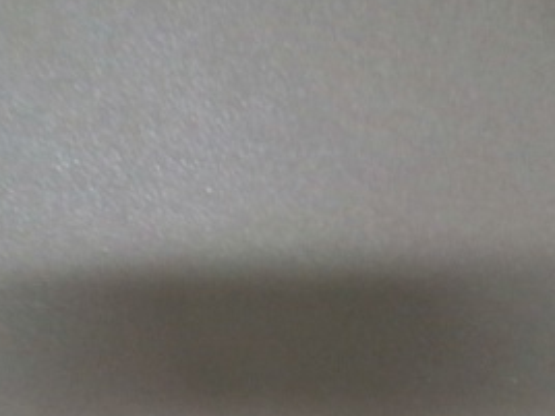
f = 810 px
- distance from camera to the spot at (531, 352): 15.6 centimeters
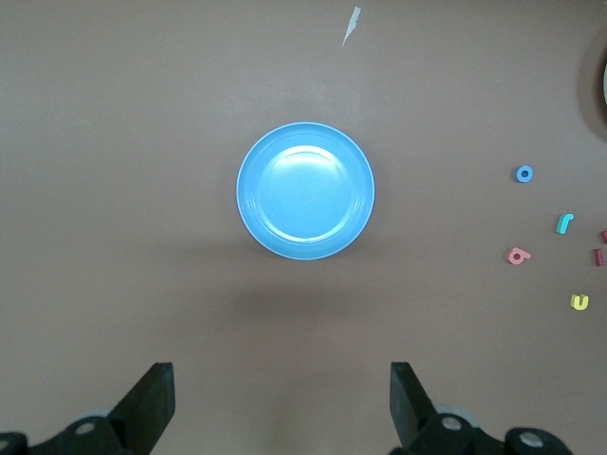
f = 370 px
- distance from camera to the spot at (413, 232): 56.8 centimeters
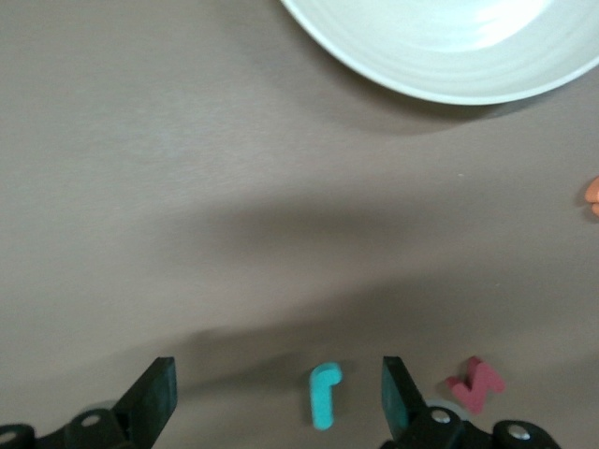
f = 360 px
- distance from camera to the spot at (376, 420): 19.7 centimeters
